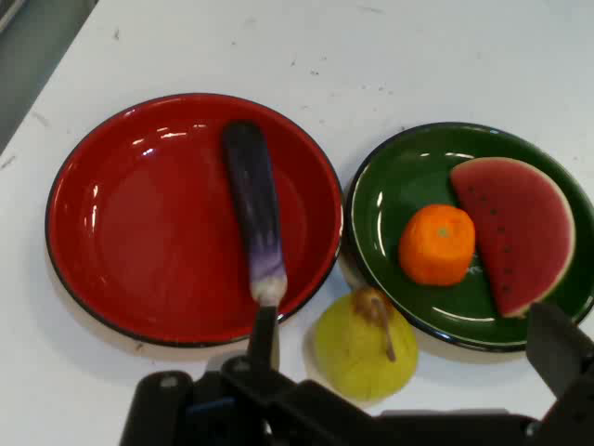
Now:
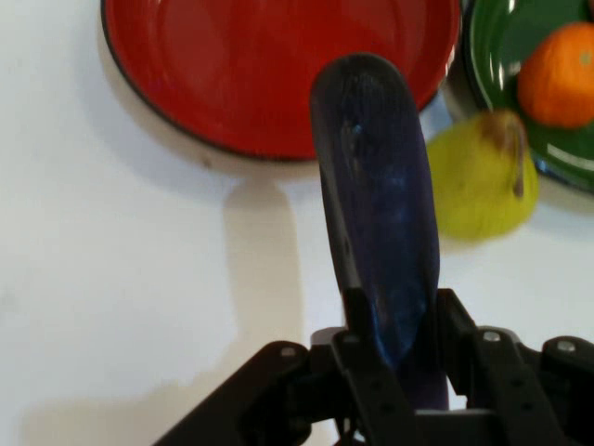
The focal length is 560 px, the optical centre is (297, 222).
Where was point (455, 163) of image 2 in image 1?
[339, 333]
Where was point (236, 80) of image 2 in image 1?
[162, 274]
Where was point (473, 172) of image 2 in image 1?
[354, 341]
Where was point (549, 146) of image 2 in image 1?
[431, 303]
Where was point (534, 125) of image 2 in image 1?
[416, 286]
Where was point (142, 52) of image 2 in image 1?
[81, 262]
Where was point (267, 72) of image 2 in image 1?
[189, 265]
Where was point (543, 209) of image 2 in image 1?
[433, 359]
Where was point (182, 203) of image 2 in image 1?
[116, 391]
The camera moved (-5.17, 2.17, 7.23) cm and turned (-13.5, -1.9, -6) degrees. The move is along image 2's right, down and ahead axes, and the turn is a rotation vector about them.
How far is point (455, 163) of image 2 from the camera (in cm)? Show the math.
Same point in image 1: (339, 333)
Lens distortion: small
With the camera's turn undone = (339, 333) rotated by (13.5, 1.9, 6) degrees = (352, 205)
Disparity in x = 352 - 455 = -103 px
Pixels from centre = 352 - 297 = 55 px
Depth = (focal length × move right - pixels from centre × move ahead) / disparity = (560 × (-5.17) - 55 × 7.23) / (-103) = (-2895.2 - 397.65) / (-103) = -3292.85 / (-103) = 32.0 cm
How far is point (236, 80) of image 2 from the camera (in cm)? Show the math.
Same point in image 1: (162, 274)
Lens distortion: small
With the camera's turn undone = (162, 274) rotated by (13.5, 1.9, 6) degrees = (183, 128)
Disparity in x = 183 - 236 = -53 px
Pixels from centre = 183 - 297 = -114 px
Depth = (focal length × move right - pixels from centre × move ahead) / disparity = (560 × (-5.17) - (-114) × 7.23) / (-53) = (-2895.2 - (-824.22)) / (-53) = -2070.98 / (-53) = 39.1 cm
